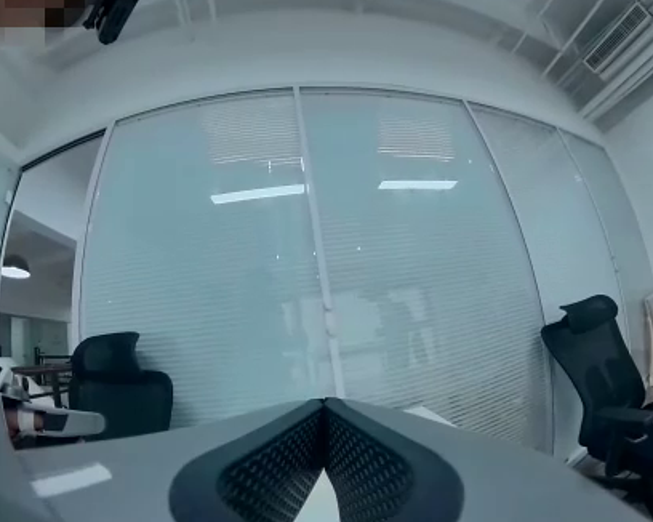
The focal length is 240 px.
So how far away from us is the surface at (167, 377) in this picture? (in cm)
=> 65.4
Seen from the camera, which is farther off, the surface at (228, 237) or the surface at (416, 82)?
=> surface at (416, 82)
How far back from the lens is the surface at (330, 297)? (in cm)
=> 89.7
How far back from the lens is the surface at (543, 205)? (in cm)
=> 117.6
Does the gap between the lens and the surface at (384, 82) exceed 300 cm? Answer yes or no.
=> no
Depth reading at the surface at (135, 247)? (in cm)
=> 88.5
